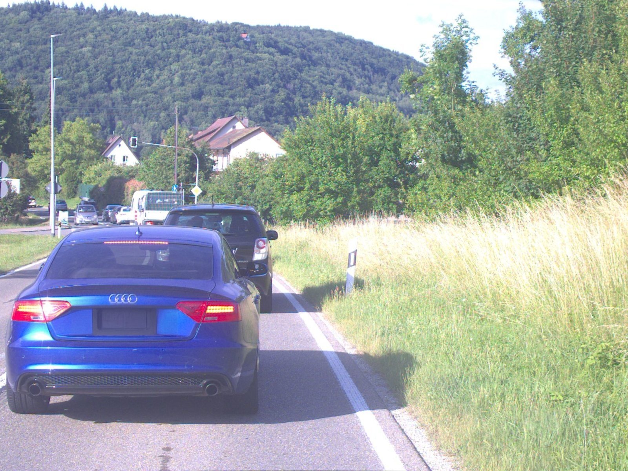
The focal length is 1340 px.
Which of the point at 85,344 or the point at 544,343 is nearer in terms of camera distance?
the point at 85,344

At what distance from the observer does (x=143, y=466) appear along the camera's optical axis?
26.6 ft

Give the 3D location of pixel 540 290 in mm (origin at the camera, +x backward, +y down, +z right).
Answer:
(-15587, 630, 2615)

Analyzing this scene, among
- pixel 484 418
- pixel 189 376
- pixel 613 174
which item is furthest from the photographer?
pixel 613 174

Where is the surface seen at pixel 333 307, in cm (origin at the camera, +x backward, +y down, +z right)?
(-2046, 108, 29)

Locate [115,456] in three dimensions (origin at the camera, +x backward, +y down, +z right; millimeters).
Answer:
(-8293, 1356, -1225)

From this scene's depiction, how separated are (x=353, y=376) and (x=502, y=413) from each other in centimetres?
321

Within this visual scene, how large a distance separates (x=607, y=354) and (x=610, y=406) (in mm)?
2577

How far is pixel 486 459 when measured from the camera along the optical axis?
809 centimetres

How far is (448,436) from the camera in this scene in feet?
30.1

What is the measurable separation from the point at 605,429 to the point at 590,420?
0.46m

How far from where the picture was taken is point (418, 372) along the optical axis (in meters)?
11.8

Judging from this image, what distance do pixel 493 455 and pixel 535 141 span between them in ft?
69.2

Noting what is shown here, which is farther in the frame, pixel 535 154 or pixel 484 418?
pixel 535 154

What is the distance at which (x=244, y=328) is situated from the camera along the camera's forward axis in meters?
9.04

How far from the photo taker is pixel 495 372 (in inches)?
438

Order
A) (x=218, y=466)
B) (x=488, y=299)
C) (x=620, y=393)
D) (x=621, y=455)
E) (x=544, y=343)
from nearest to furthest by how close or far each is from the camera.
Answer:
(x=621, y=455) → (x=218, y=466) → (x=620, y=393) → (x=544, y=343) → (x=488, y=299)

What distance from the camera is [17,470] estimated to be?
7.84 meters

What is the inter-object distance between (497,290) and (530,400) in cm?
786

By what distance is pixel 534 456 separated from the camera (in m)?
7.77

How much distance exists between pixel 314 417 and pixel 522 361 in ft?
8.47

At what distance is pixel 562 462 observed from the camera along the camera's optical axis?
758 centimetres

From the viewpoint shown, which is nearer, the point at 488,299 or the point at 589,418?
the point at 589,418
